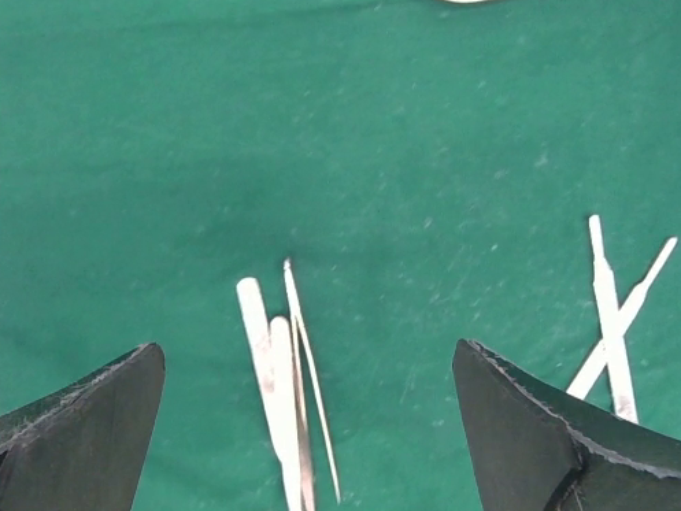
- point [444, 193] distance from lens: 253 millimetres
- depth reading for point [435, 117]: 245 millimetres
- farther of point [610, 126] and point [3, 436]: point [610, 126]
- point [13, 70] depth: 224 millimetres
